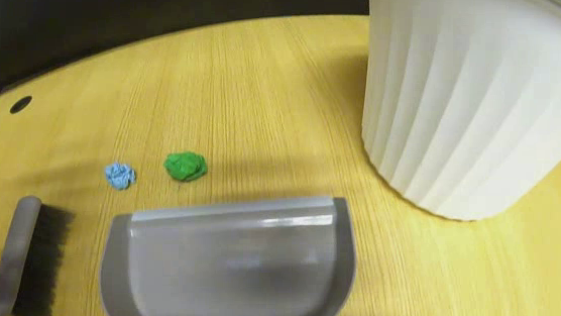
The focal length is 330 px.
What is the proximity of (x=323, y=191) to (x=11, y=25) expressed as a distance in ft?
1.960

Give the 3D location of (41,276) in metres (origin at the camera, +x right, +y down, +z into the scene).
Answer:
(-0.242, 0.127, 0.242)

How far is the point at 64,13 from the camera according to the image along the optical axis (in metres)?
0.421

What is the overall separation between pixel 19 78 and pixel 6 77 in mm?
33

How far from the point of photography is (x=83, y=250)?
0.866ft

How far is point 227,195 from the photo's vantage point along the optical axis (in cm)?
30.4

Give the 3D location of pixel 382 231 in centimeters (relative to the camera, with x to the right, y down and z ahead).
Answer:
(9.2, 6.8, 26.9)

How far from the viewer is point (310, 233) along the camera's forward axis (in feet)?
0.856

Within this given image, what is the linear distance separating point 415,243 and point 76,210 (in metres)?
0.348

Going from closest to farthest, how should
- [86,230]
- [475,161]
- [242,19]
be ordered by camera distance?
[475,161]
[86,230]
[242,19]

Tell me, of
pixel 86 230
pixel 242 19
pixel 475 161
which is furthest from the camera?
pixel 242 19

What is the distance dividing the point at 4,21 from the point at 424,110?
24.86 inches

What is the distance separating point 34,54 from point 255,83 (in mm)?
462

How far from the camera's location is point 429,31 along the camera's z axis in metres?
0.163

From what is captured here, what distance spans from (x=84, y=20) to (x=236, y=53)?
0.285 meters

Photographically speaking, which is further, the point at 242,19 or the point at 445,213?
the point at 242,19

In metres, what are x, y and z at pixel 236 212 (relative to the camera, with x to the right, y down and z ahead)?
(-0.037, 0.052, 0.265)

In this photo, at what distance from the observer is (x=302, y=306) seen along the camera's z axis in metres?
0.219

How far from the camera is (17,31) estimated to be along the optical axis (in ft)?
1.329

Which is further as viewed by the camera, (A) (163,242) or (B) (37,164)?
(B) (37,164)

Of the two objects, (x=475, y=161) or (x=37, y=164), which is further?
(x=37, y=164)

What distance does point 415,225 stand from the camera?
0.890 feet

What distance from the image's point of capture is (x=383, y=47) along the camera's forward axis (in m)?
0.217
